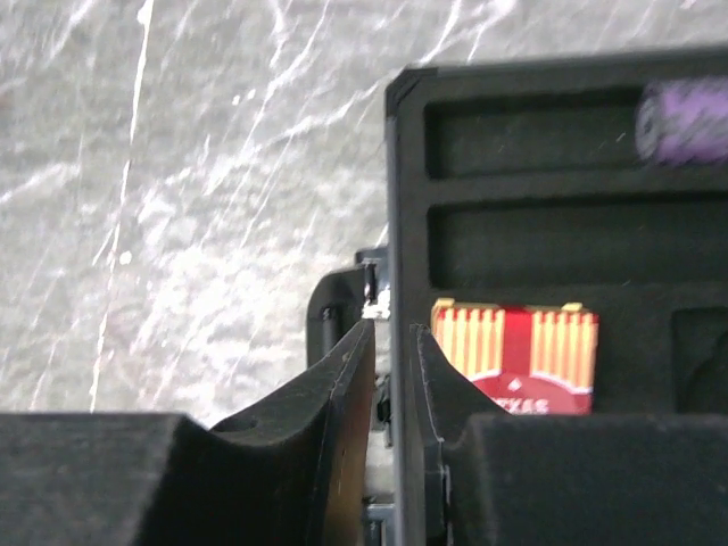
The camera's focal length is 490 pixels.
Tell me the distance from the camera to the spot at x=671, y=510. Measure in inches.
About 1.1in.
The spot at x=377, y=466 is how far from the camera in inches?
About 10.8in.
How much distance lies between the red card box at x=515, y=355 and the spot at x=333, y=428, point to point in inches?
About 6.0in.
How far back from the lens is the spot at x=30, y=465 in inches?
About 1.3in.
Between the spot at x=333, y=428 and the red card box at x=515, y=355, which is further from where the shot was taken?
The red card box at x=515, y=355.
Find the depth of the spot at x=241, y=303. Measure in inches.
About 12.1in.
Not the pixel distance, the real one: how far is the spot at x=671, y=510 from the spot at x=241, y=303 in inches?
About 11.6in.
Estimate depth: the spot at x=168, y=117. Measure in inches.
About 12.9in.
